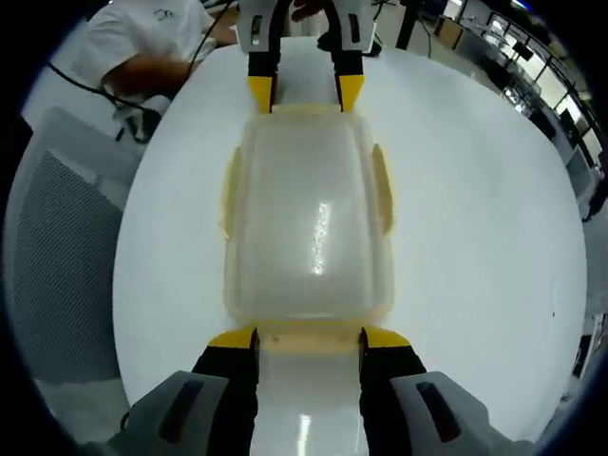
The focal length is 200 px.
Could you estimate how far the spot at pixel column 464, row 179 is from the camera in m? About 0.153 m.
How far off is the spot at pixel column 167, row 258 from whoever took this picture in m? About 0.134 m.
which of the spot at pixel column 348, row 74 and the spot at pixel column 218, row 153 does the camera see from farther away The spot at pixel column 218, row 153.
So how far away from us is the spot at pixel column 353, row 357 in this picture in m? About 0.116 m.
